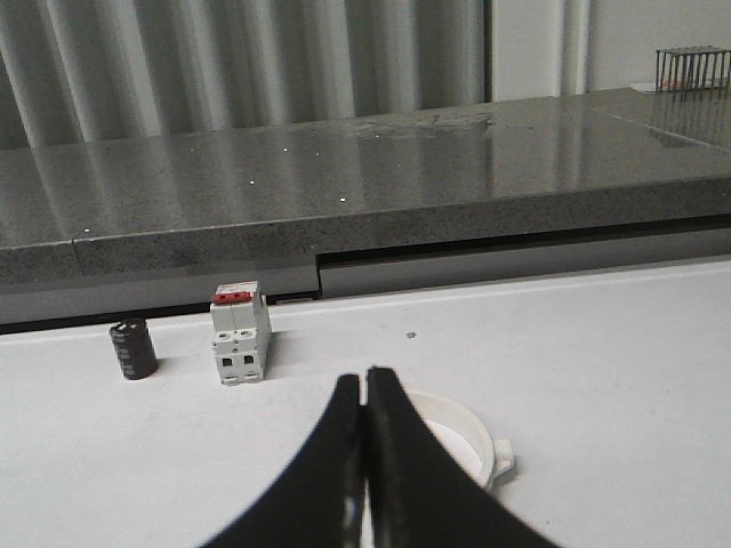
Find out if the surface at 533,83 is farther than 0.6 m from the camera Yep
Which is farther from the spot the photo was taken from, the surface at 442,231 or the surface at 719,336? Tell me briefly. The surface at 442,231.
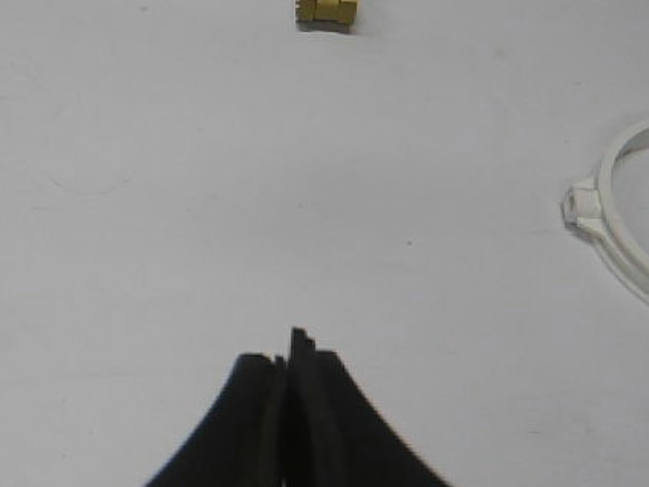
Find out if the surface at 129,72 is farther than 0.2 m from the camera Yep
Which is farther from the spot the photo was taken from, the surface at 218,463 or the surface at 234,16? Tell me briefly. The surface at 234,16.
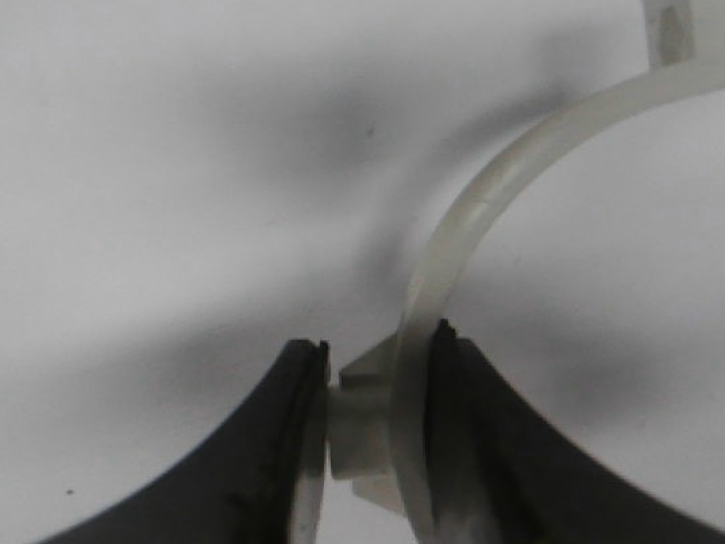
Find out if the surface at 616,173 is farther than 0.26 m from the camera Nope
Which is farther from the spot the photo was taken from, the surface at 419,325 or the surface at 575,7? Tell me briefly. The surface at 575,7.
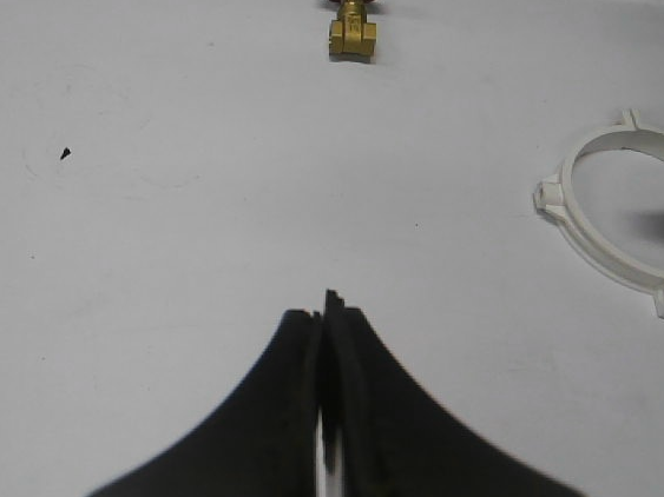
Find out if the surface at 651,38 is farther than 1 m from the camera Nope
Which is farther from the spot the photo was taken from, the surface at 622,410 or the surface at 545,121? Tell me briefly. The surface at 545,121.
